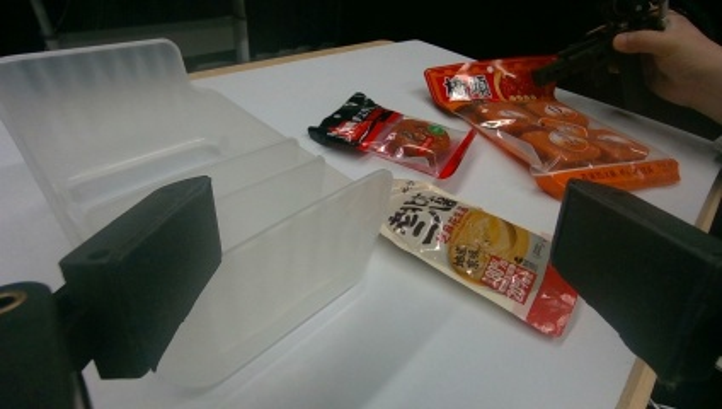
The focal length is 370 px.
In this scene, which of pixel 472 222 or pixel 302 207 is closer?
pixel 302 207

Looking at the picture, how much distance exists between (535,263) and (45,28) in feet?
5.684

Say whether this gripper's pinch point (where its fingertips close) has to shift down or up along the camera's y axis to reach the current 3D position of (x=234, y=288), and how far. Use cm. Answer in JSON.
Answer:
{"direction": "down", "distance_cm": 3.6}

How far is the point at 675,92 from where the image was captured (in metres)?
0.434

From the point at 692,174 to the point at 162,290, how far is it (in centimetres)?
52.0

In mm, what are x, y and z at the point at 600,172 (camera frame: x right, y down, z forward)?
(230, -31, 354)

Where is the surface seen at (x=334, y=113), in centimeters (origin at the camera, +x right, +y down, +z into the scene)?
(-2.9, -10.1, 40.9)

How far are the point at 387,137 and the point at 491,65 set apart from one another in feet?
0.755

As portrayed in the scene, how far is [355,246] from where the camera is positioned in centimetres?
19.7

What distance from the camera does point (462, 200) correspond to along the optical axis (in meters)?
0.315

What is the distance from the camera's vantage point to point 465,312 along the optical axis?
0.746ft

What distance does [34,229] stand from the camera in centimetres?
24.3

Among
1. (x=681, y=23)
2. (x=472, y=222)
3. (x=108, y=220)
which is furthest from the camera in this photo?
(x=681, y=23)

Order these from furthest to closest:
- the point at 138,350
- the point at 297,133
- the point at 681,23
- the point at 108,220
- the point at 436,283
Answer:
the point at 681,23 → the point at 297,133 → the point at 436,283 → the point at 108,220 → the point at 138,350

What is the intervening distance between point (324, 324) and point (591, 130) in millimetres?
379

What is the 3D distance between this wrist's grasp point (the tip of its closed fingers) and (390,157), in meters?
0.246

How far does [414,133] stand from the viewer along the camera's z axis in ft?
1.184

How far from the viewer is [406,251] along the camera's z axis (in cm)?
26.3

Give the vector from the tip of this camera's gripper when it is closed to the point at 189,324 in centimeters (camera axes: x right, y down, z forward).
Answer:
(-6.8, 4.9, 2.8)

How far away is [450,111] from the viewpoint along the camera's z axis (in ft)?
1.500

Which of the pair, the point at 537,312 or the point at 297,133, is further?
the point at 297,133

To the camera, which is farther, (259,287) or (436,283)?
(436,283)

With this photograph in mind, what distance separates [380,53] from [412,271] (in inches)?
19.06

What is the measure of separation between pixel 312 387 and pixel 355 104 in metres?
0.321

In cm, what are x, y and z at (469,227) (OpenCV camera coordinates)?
(7.8, 1.6, 26.7)

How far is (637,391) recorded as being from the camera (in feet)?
0.654

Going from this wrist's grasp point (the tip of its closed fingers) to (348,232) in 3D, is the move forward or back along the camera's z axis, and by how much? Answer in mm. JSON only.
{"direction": "forward", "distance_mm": 74}
